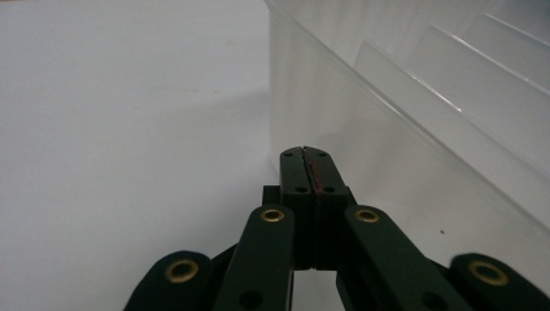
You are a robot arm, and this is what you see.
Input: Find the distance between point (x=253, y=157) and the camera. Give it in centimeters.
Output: roughly 16.7 cm
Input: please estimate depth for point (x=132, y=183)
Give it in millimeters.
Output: roughly 147 mm
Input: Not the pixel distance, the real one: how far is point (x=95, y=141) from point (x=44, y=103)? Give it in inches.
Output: roughly 2.0 in
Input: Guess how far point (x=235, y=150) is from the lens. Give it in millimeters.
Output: roughly 168 mm
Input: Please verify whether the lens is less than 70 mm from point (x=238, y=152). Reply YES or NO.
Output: NO
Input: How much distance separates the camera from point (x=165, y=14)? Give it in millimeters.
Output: roughly 263 mm
